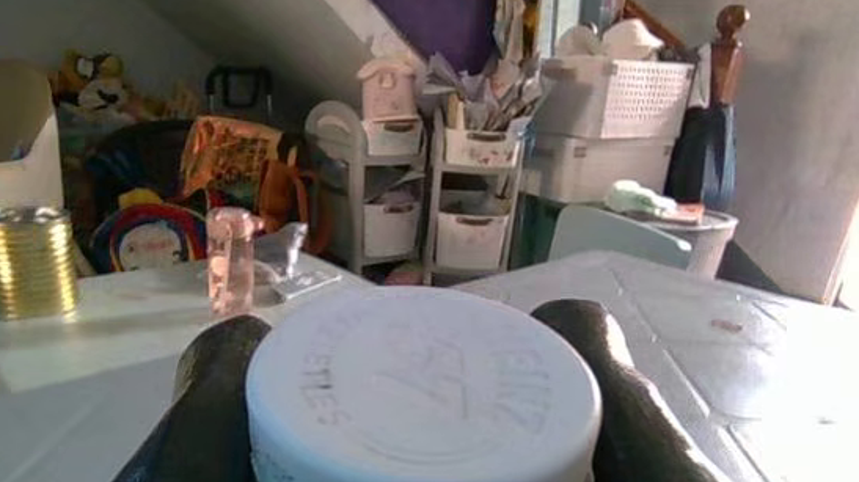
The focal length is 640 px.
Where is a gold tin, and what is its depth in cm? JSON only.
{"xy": [25, 239], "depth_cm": 97.9}
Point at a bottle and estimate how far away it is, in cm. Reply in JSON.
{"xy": [231, 226], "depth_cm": 106.6}
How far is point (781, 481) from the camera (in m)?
0.287
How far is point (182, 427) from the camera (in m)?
0.068
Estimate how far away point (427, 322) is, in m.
0.073
